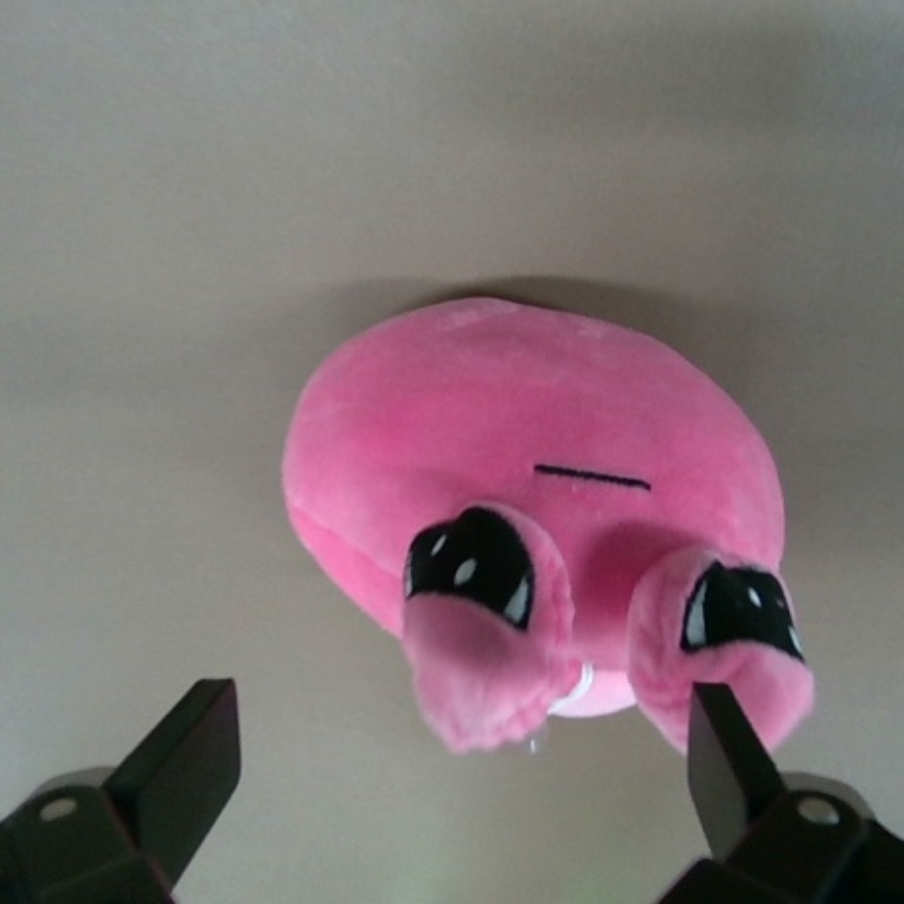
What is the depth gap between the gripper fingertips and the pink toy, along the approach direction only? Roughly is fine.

~6 cm

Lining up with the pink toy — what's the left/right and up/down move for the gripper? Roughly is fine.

1 cm right; 4 cm up

